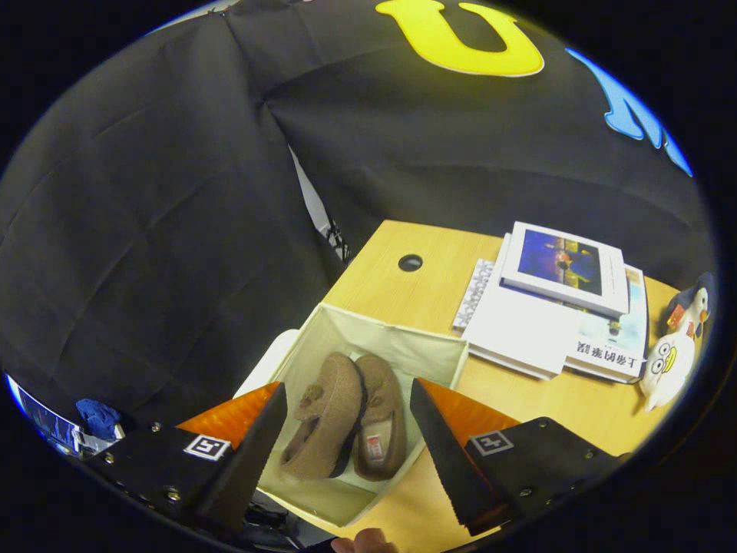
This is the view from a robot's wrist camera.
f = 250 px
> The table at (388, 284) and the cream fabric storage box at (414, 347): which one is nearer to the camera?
The cream fabric storage box
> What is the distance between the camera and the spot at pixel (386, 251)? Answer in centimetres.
63.8 centimetres
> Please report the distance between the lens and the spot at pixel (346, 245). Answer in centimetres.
110.1 centimetres
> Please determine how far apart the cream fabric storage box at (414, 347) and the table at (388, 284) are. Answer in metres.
0.269 metres
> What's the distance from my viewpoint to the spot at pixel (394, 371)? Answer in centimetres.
38.8 centimetres
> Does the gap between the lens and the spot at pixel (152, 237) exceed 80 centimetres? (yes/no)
No
